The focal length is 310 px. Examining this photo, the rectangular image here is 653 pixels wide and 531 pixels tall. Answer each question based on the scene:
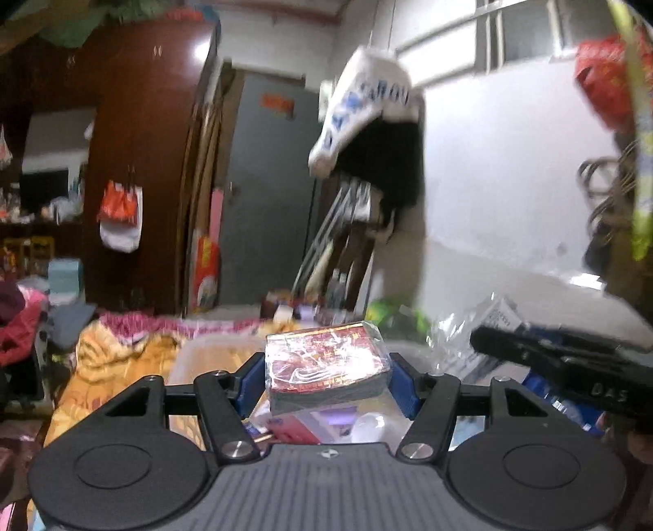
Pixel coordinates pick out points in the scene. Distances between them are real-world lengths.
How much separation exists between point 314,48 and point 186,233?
2092 millimetres

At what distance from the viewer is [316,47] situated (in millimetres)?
2217

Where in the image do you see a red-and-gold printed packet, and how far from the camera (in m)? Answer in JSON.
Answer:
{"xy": [326, 361], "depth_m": 0.133}

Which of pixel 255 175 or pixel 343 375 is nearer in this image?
pixel 343 375

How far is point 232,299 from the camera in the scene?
252.6 centimetres

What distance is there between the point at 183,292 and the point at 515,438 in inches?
95.72

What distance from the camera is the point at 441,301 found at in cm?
106.6

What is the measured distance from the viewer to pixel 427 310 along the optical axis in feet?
3.73

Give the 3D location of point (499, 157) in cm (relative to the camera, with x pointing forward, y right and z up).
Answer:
(79.5, 55.3, 42.5)

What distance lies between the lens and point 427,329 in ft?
2.39

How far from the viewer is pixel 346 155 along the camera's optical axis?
1.03 m

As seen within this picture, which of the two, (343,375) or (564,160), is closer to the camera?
(343,375)

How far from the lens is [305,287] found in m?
1.82

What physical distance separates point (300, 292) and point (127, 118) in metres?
1.75

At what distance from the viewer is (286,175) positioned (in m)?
2.38

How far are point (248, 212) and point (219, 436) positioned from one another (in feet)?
8.13

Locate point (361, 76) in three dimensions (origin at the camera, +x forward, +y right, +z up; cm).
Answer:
(93.7, 12.9, 80.0)

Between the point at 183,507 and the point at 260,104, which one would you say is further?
the point at 260,104
